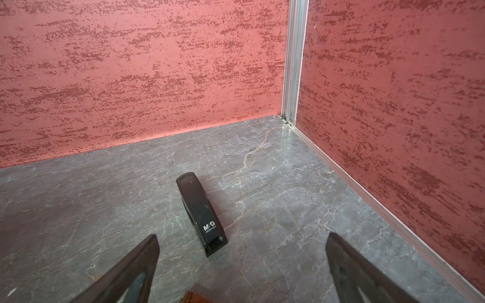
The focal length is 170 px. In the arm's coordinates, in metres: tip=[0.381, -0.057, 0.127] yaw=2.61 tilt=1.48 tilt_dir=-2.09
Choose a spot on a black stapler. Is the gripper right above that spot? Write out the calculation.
Black stapler: pixel (201, 212)
Where the gripper would land: below the picture
Offset right in the picture: about -0.055 m
Offset up in the picture: about 0.082 m
Picture right, in the arm's axes = (cos(yaw), sin(yaw)) = (cos(2.61), sin(2.61)) = (-0.862, 0.507)
Picture up, in the arm's axes = (-sin(yaw), cos(yaw)) = (-0.507, -0.862)
Move = offset right * picture right + offset up * picture up = -0.055 * (-0.862, 0.507) + 0.082 * (-0.507, -0.862) = (0.006, -0.099) m
Target = tip + move = (0.381, -0.057) + (0.006, -0.099) = (0.387, -0.156) m
Length of the move = sqrt(0.006^2 + (-0.099)^2) = 0.099 m
Lined up (within 0.02 m)? 0.099 >= 0.02, so no
